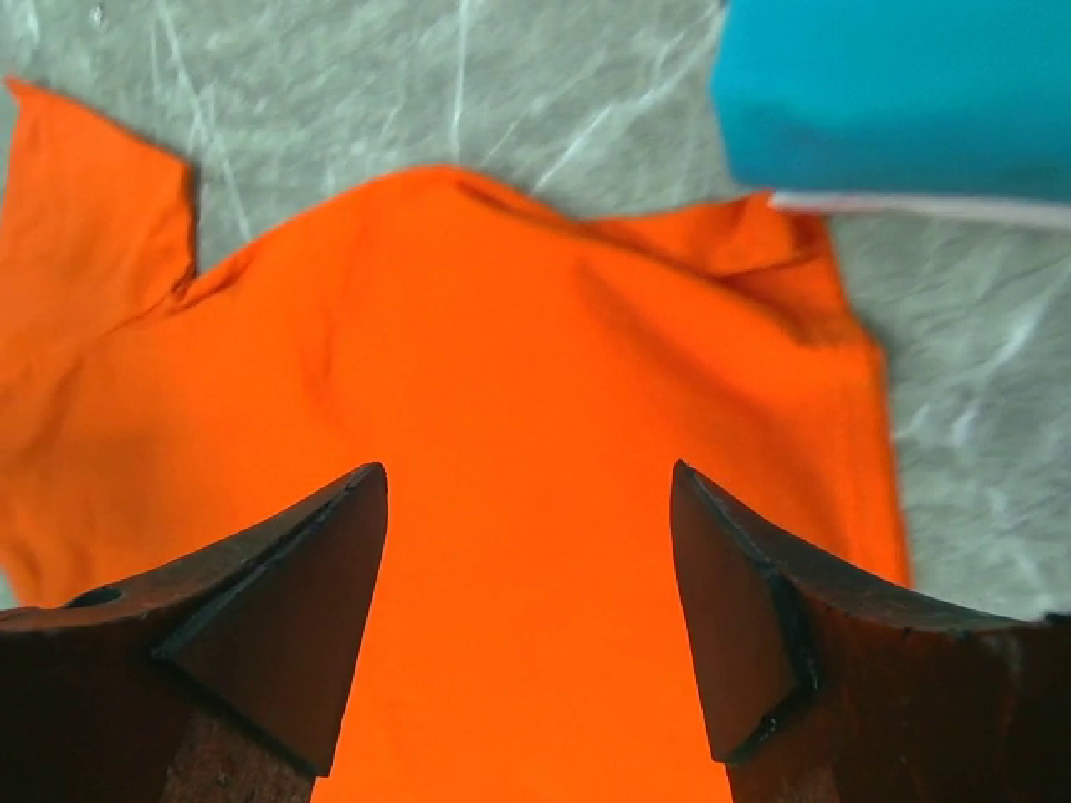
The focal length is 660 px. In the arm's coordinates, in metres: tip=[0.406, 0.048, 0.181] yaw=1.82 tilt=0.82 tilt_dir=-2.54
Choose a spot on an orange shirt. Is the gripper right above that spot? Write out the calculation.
Orange shirt: pixel (502, 318)
Spot straight below the gripper: (663, 401)
Error right in the picture ≈ -0.079 m
Error up in the picture ≈ 0.038 m
Picture right, in the arm's axes = (cos(yaw), sin(yaw)) = (cos(1.82), sin(1.82)) = (-0.247, 0.969)
Picture up, in the arm's axes = (-sin(yaw), cos(yaw)) = (-0.969, -0.247)
Move = error right × picture right + error up × picture up = -0.079 × (-0.247, 0.969) + 0.038 × (-0.969, -0.247) = (-0.017, -0.086) m
Goal = tip + move = (0.406, 0.048) + (-0.017, -0.086) = (0.389, -0.038) m
Length of the move = √((-0.017)² + (-0.086)²) = 0.088 m
Lined up (within 0.02 m)? 0.088 ≥ 0.02, so no
